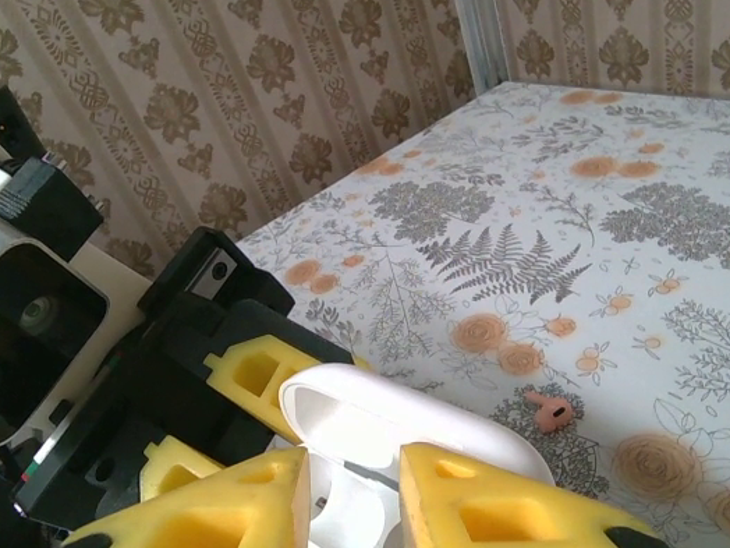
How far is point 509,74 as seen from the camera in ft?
2.78

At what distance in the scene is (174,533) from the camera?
69mm

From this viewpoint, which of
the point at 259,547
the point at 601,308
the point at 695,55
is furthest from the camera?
the point at 695,55

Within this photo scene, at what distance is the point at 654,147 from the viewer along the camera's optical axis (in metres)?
0.53

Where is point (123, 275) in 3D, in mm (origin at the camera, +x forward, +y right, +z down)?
(159, -72, 0)

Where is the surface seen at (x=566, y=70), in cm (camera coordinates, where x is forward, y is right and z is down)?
(75.3, 27.9, -28.2)

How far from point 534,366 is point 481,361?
36mm

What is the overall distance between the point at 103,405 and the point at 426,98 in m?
0.76

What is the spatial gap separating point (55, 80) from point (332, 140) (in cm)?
35.1

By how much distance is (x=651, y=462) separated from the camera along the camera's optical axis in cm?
29.0

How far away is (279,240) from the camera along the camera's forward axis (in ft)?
2.07

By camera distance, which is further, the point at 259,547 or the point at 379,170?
the point at 379,170

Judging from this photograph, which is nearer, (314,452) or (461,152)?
(314,452)

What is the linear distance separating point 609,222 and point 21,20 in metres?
0.60

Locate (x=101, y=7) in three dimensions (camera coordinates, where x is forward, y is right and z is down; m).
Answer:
(0.570, -0.286, -0.289)

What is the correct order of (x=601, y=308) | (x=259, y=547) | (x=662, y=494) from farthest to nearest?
(x=601, y=308) → (x=662, y=494) → (x=259, y=547)

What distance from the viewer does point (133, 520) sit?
0.219ft

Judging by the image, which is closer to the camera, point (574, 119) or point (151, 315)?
point (151, 315)

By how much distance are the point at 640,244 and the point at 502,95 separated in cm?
40.3

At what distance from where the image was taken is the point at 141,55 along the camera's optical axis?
0.61 meters

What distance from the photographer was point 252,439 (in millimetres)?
156

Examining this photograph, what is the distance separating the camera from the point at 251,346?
0.469ft

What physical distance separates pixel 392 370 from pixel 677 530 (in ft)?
0.65
